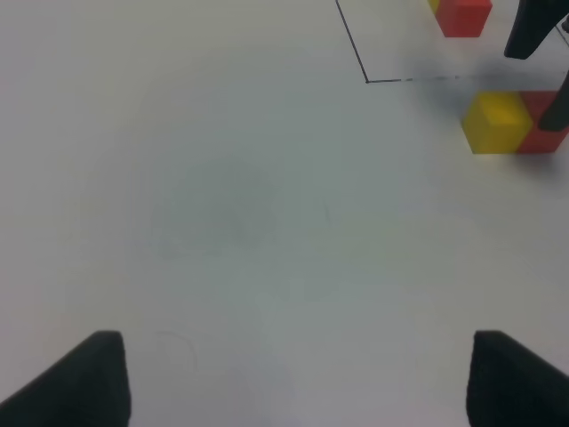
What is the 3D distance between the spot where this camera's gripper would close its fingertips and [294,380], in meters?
0.24

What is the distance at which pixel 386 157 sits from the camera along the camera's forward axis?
1.564 feet

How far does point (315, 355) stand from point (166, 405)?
99 mm

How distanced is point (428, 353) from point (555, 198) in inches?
7.68

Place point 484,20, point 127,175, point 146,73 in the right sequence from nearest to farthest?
point 127,175 < point 146,73 < point 484,20

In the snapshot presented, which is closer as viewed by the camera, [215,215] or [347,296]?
[347,296]

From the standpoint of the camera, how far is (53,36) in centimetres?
54.5

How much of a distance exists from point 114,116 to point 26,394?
423 millimetres

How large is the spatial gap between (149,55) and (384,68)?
0.775 feet

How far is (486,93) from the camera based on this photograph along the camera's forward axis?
47.9 centimetres

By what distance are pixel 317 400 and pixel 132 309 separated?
0.454 ft

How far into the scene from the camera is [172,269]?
1.282ft

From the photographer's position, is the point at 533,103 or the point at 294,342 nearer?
the point at 294,342

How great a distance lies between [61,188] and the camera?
42.9cm

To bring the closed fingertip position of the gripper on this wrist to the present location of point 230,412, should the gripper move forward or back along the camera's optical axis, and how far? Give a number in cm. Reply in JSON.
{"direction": "forward", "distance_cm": 20.9}

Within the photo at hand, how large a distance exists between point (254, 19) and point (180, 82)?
5.12 inches

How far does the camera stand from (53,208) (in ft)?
1.36

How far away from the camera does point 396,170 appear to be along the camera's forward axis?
1.538ft

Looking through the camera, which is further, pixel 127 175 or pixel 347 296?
pixel 127 175

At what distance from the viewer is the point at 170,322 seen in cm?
36.6

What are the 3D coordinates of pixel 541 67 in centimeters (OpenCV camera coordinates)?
(26.6, -15.8, 57.3)

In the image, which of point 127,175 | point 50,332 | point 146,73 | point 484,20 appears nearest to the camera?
point 50,332

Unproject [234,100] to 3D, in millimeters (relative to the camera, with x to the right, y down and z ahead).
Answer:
(-52, -110, 509)

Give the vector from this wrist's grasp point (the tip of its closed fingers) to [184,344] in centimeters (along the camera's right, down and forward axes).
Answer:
(-7.3, 5.4, 23.3)

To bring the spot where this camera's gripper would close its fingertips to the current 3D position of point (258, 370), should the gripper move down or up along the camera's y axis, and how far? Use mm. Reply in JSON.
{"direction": "down", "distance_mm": 69}

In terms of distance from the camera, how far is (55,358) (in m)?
0.34

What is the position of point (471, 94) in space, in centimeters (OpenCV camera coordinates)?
(18.1, -12.1, 53.8)
